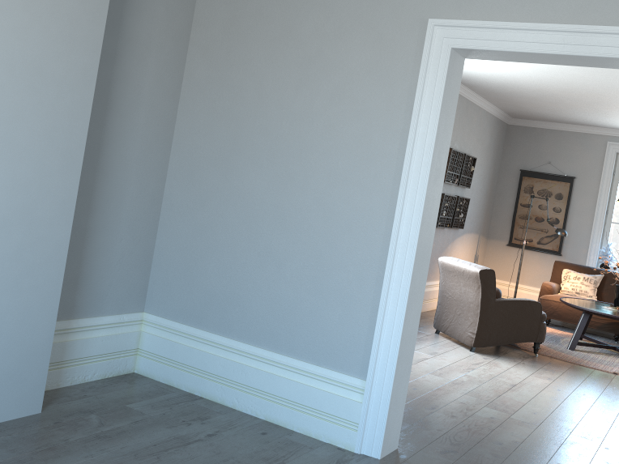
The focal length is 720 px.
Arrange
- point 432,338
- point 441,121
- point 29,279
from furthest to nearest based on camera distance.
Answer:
point 432,338
point 441,121
point 29,279

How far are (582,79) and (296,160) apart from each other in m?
4.18

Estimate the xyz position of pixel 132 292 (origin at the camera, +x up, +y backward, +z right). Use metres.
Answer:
(-0.36, -4.29, -1.04)

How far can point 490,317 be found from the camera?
6656mm

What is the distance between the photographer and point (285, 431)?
380cm

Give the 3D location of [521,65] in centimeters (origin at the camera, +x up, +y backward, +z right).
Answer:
(159, -674, 203)

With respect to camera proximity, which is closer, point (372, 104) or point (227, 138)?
point (372, 104)

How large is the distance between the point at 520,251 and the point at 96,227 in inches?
304

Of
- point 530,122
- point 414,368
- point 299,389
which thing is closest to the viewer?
point 299,389

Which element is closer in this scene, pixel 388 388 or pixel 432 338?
pixel 388 388

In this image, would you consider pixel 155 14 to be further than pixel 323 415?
Yes

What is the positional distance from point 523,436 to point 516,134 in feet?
22.6

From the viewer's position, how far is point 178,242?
430 cm

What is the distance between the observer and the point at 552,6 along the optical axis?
3247 mm

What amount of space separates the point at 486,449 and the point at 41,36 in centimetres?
311

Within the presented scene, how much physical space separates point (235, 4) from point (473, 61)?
136 inches

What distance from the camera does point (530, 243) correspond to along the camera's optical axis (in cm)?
1031

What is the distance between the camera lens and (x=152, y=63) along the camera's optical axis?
4080 mm

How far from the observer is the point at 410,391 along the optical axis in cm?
496

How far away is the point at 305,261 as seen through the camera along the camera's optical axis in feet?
12.7

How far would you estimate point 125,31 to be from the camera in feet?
12.7

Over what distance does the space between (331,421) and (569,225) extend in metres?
7.36

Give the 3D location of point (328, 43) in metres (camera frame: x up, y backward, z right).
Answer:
(1.02, -3.83, 0.10)
